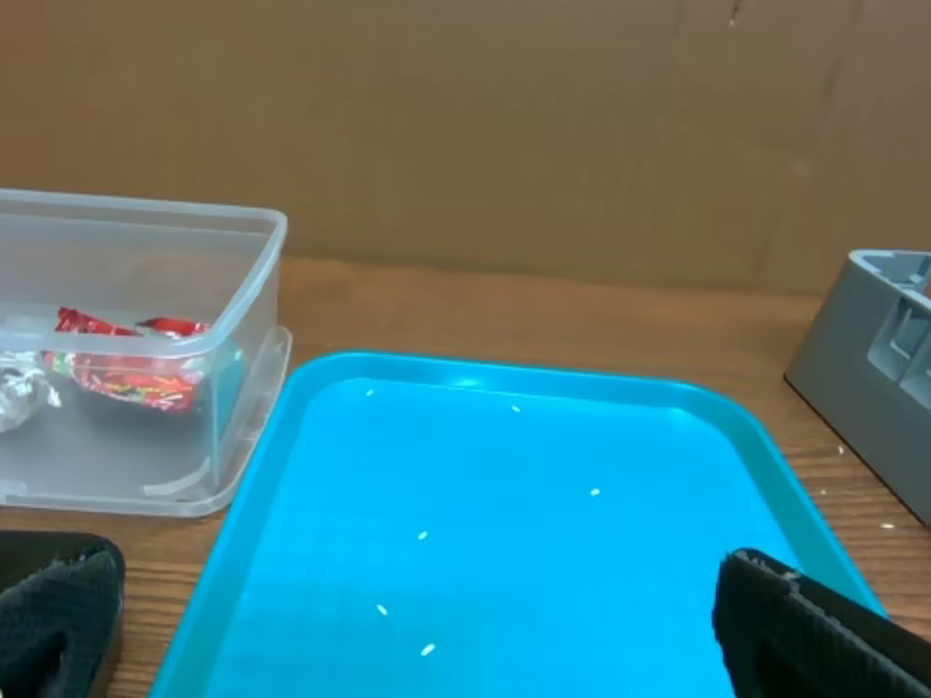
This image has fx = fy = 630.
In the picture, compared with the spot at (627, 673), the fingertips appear higher.
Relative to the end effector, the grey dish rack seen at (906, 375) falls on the right.
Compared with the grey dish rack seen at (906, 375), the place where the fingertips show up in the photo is lower.
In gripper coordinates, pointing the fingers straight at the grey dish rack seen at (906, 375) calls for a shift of 0.298 meters to the right and 0.109 meters down.
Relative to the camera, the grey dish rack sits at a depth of 0.381 meters.
